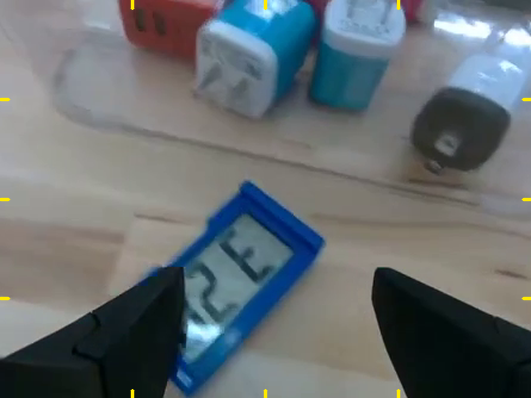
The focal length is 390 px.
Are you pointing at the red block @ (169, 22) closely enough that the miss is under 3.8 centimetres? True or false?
false
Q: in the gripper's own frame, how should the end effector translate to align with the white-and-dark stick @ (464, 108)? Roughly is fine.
right: 7 centimetres, up: 4 centimetres
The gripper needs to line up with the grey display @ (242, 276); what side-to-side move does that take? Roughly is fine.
left: 1 centimetre
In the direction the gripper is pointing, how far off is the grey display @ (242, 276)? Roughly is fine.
1 centimetre
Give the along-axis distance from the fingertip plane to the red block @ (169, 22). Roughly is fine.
9 centimetres
